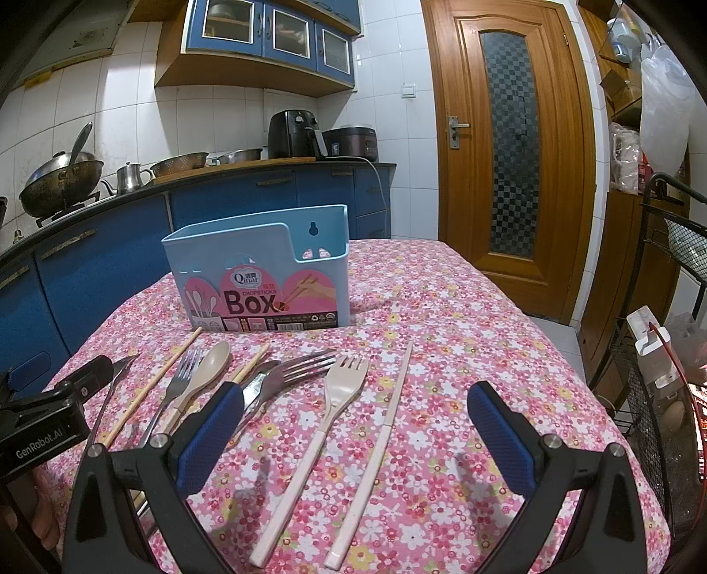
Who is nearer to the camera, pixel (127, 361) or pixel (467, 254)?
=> pixel (127, 361)
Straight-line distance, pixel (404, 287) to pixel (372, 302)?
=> 49 mm
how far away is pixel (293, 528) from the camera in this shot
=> 96 mm
